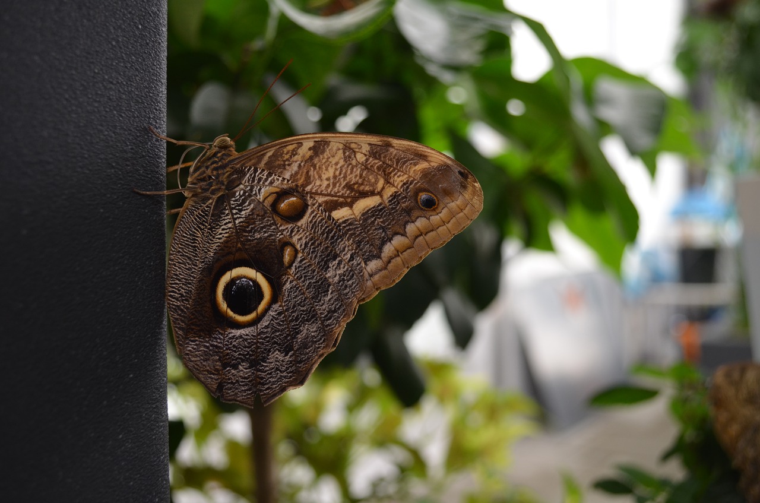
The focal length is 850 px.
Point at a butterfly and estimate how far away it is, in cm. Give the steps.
Pixel: (298, 249)
Edge pixels: (176, 339), (436, 150)
Apparent span = √((436 - 176)² + (339 - 150)²) = 321 px
True span ≈ 7.6 cm
Distance = focal length · true span / apparent span = 850 · 7.6 / 321 = 20.1 cm
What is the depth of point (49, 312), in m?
0.163
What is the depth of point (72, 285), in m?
0.165
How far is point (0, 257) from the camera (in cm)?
15.9
